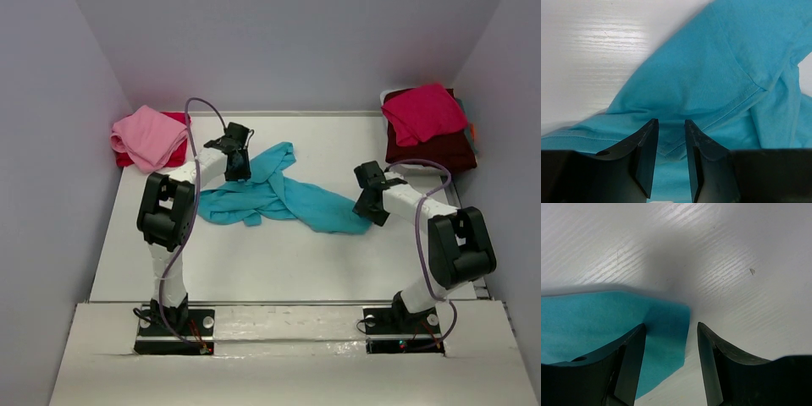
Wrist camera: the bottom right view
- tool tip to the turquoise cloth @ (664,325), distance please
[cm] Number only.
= 1.3
